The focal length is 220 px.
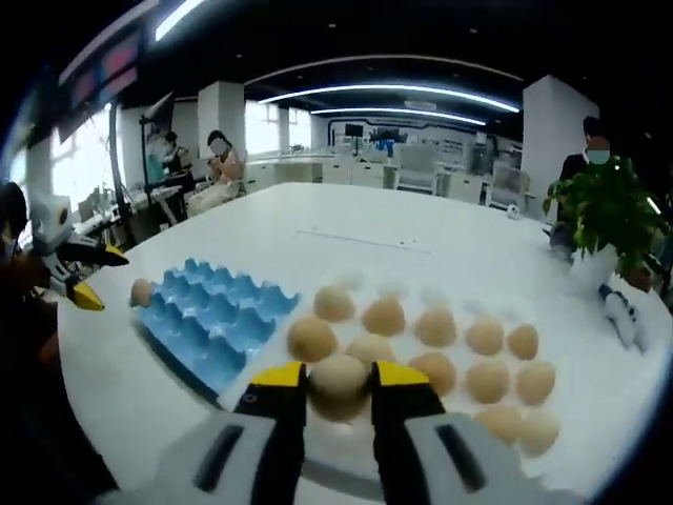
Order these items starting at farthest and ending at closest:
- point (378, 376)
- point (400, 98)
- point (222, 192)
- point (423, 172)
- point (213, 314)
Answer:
point (400, 98)
point (423, 172)
point (222, 192)
point (213, 314)
point (378, 376)

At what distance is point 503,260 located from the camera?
38.5 cm

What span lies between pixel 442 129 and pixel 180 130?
23.096ft

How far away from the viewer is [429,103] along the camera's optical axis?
15.347ft

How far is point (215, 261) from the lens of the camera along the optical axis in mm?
376

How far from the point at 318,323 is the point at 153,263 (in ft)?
1.45

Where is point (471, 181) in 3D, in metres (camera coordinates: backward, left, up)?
(-2.065, -1.498, 0.894)

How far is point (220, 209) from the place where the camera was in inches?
28.09

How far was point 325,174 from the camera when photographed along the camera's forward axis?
8.730 ft

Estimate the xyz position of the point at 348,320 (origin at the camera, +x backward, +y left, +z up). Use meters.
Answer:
(-0.210, -0.009, -0.058)

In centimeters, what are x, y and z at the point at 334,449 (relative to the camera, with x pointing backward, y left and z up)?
(-10.4, 0.3, -12.2)

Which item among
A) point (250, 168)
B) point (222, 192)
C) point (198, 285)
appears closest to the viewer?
point (198, 285)

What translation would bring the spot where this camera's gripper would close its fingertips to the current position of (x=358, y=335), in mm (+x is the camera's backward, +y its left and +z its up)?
(-65, -6, -13)

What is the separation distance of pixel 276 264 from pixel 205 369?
0.23 meters

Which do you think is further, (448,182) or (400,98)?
(400,98)

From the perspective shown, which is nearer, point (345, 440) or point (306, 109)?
point (345, 440)

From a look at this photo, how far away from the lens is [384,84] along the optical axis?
3.60 metres

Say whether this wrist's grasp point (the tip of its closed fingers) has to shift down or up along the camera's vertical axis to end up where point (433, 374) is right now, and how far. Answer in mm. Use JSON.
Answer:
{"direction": "down", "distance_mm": 30}

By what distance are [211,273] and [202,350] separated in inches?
5.94

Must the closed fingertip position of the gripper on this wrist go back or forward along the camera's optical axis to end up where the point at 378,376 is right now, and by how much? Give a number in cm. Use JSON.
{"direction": "back", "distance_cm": 3.4}

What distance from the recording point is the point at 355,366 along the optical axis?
10.6cm

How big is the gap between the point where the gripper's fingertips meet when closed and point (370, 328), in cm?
7.3

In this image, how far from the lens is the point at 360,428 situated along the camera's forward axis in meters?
0.12

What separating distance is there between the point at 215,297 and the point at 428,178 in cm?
249.8

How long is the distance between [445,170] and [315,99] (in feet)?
16.64

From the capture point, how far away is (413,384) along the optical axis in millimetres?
77

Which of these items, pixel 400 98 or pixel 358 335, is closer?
pixel 358 335
